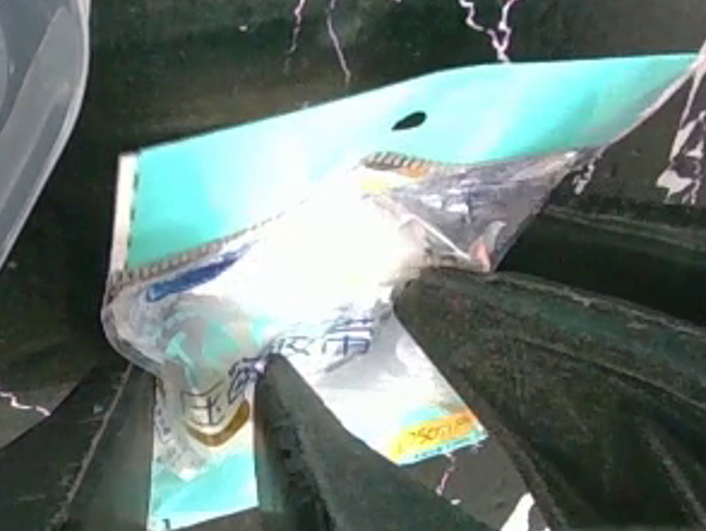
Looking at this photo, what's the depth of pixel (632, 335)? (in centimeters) It's about 11.9 cm away.
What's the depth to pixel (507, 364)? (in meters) Its depth is about 0.132 m.
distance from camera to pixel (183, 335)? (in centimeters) Approximately 13.4 cm.
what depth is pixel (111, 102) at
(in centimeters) Pixel (111, 102) sits about 11.6 cm away.
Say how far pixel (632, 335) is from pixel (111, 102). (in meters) Around 0.070 m.
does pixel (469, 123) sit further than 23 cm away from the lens no
